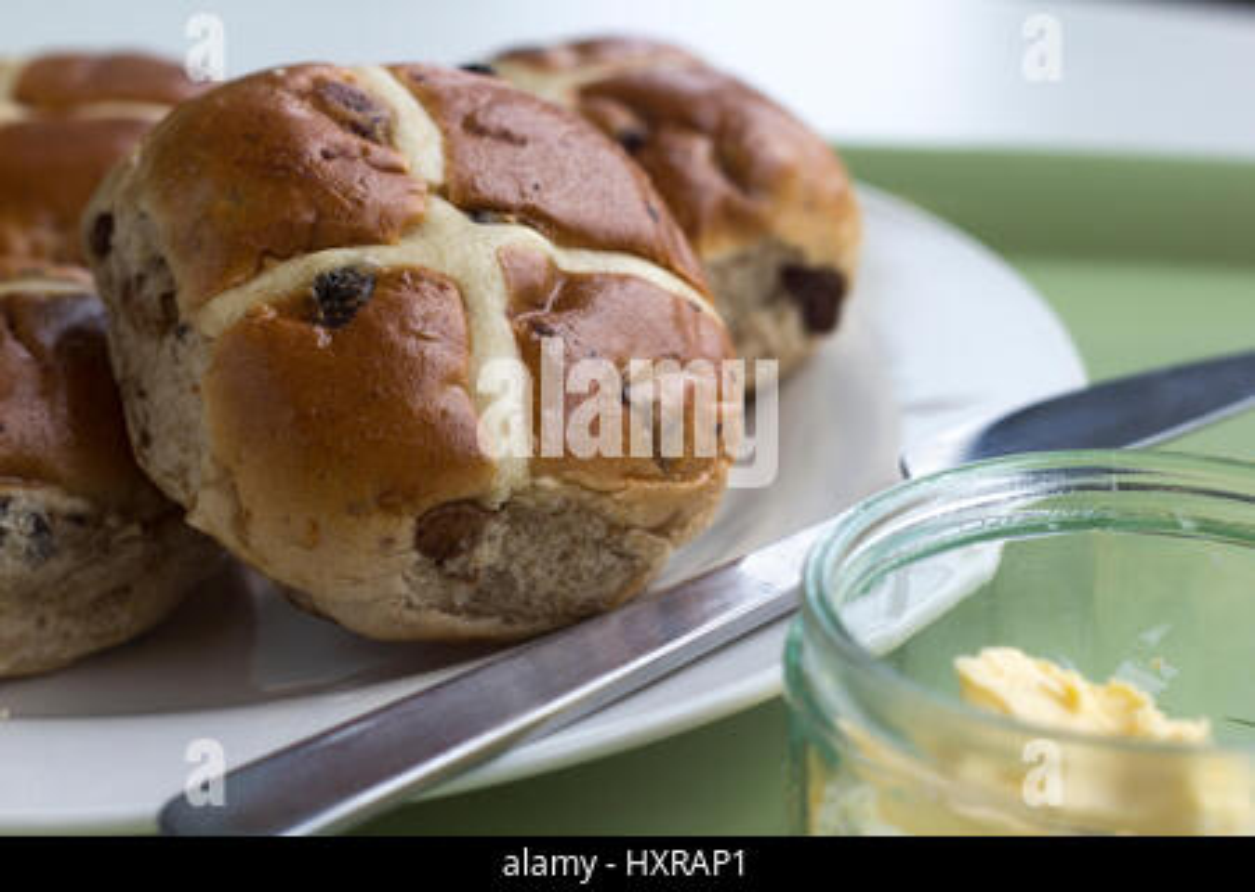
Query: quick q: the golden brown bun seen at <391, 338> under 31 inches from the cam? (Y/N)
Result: Y
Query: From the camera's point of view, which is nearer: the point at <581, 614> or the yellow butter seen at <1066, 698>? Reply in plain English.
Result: In the depth comparison of the point at <581, 614> and the yellow butter seen at <1066, 698>, the closer one is the yellow butter seen at <1066, 698>.
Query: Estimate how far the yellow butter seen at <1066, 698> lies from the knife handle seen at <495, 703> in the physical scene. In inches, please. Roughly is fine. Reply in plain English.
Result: Straight-line distance, the knife handle seen at <495, 703> to the yellow butter seen at <1066, 698>: 3 inches.
